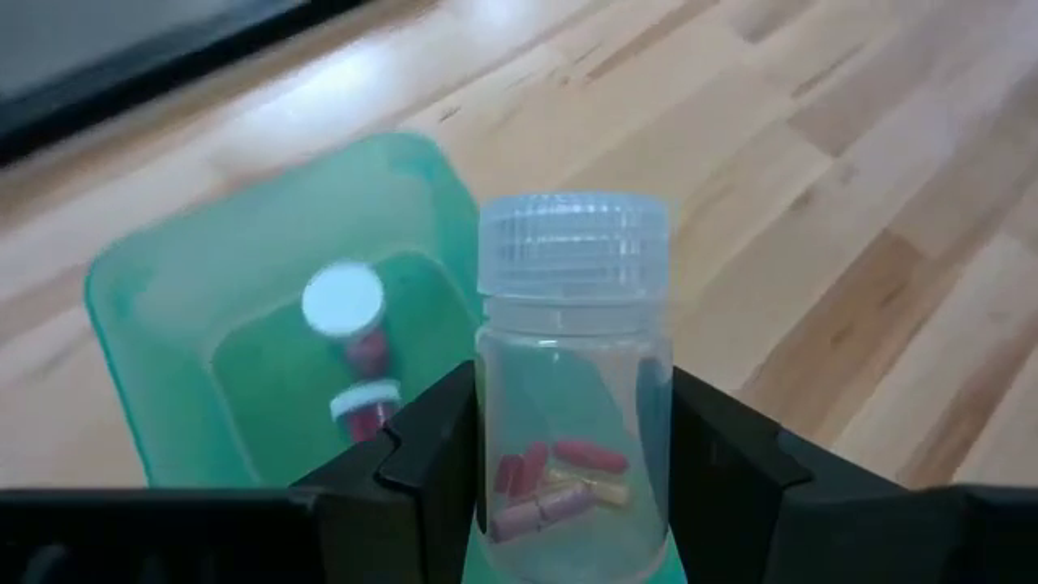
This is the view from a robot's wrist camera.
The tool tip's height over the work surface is 127 millimeters.
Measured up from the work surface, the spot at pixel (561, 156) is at 0 millimeters.
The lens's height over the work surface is 233 millimeters.
